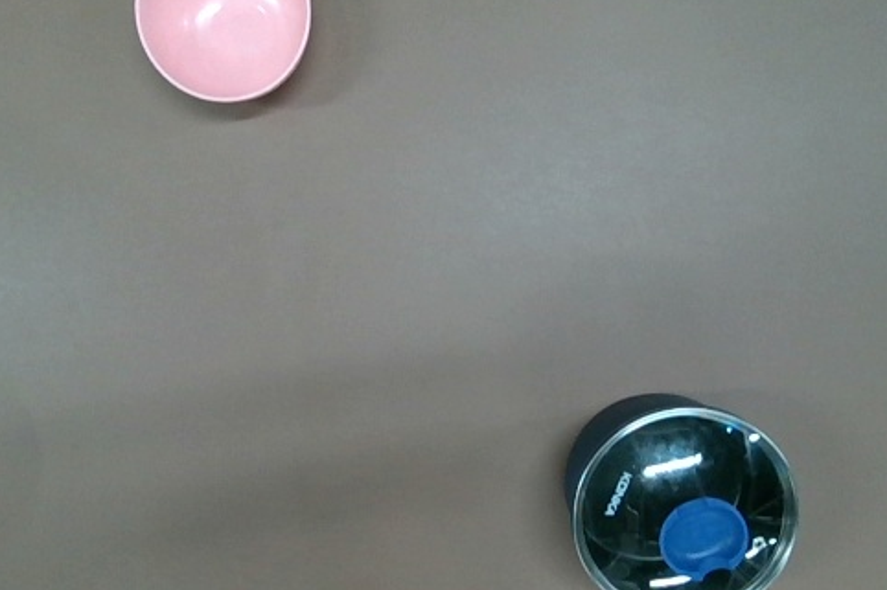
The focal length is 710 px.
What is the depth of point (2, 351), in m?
0.635
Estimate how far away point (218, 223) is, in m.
0.613
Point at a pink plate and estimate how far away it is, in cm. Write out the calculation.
Pixel: (223, 2)
Edge pixels: (135, 10), (310, 10)
Size in the image = 310 - 135 = 175 px
Real size ~ 13.4 cm
Depth = focal length * real size / size in the image = 710 * 13.4 / 175 = 54.4 cm
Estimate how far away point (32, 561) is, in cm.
65.8
